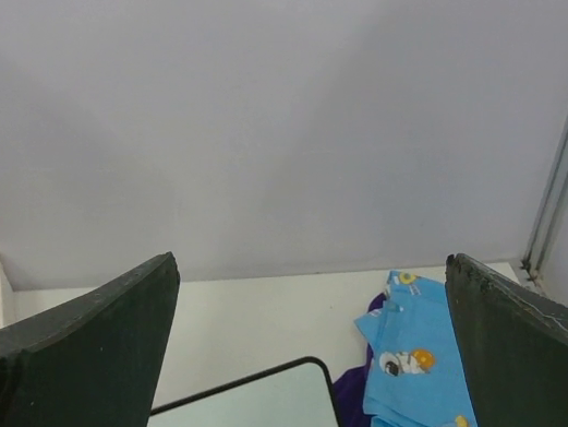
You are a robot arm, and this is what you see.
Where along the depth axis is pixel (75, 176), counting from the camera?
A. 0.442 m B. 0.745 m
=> B.
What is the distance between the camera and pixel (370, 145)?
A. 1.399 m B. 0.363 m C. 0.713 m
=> C.
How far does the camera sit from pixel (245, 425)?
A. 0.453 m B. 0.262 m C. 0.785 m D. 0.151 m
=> A.
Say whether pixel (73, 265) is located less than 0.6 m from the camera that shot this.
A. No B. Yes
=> A.
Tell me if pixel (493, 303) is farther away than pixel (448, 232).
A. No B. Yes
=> A.
